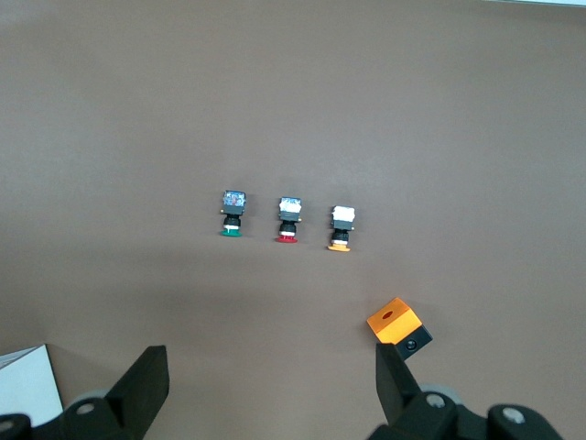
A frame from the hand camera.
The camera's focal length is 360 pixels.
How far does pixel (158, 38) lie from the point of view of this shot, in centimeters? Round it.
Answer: 62
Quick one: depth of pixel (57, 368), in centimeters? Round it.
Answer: 65
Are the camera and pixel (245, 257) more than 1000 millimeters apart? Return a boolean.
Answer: False
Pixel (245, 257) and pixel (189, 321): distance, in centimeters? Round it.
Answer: 16
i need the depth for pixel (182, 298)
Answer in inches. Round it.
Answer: 25
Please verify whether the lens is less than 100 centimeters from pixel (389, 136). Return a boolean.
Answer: True
